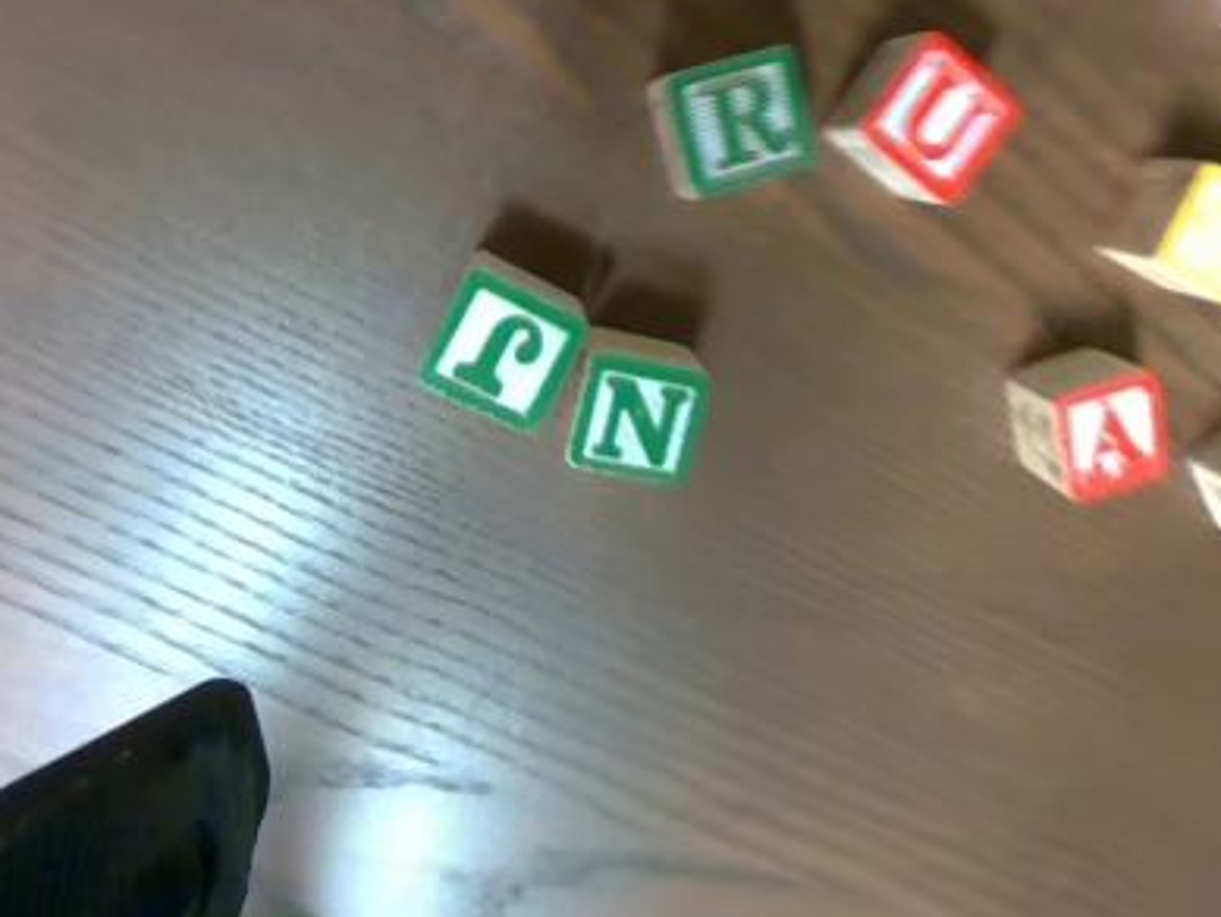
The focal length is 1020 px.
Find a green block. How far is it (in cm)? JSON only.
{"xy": [513, 334], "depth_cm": 23.2}
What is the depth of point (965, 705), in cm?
32.0
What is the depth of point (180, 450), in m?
0.251
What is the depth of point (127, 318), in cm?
24.1
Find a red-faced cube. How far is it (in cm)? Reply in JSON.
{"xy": [1087, 400], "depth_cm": 26.9}
